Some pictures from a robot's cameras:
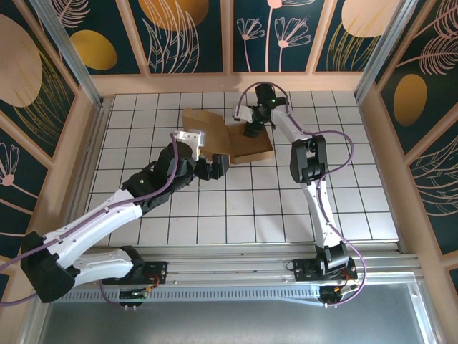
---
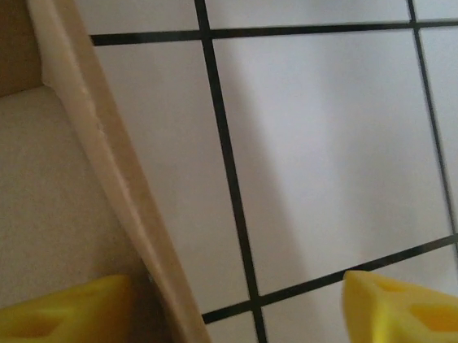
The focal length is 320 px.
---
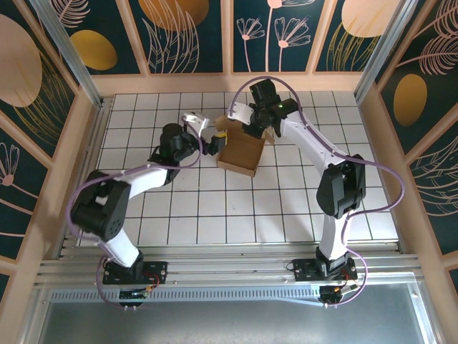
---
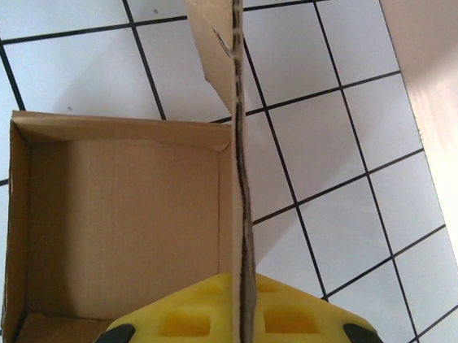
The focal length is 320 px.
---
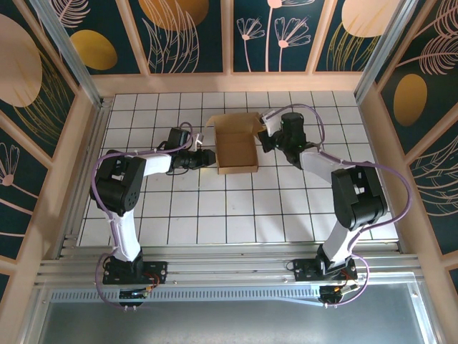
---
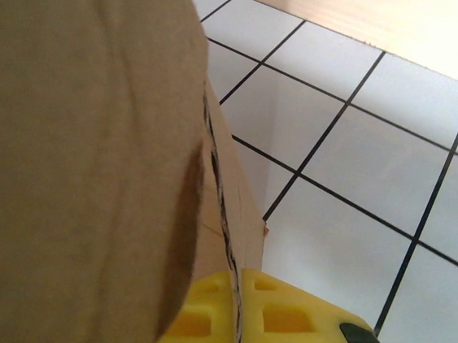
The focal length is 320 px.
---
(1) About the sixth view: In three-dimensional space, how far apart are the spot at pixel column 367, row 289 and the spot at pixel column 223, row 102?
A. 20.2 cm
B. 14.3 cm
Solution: A
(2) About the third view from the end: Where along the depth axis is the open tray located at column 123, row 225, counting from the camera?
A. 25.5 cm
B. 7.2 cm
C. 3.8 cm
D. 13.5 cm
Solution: A
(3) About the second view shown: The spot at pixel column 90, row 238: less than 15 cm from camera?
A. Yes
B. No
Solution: A
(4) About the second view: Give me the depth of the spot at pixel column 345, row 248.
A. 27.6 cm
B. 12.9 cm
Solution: B
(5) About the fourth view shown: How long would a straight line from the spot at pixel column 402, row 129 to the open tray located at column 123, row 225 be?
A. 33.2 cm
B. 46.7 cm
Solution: A
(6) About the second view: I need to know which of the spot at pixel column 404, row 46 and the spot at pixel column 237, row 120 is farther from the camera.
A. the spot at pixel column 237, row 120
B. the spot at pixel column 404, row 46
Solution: B
